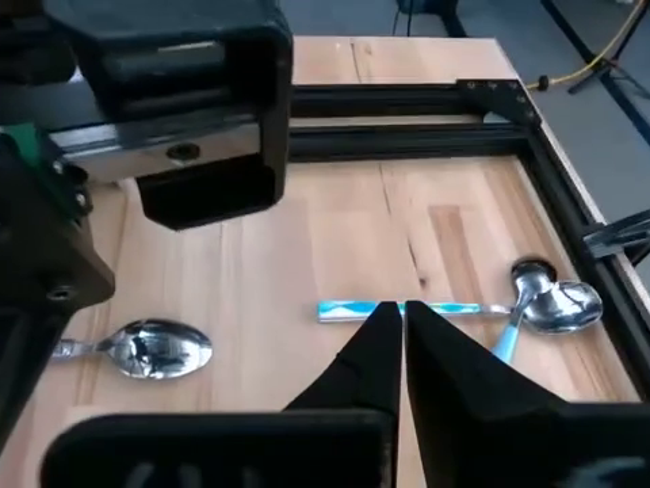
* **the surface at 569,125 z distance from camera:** 175 centimetres
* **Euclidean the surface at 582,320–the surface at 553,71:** 211 centimetres
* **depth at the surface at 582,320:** 26 centimetres
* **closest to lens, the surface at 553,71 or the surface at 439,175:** The surface at 439,175
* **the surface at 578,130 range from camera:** 173 centimetres
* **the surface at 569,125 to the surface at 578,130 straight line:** 4 centimetres
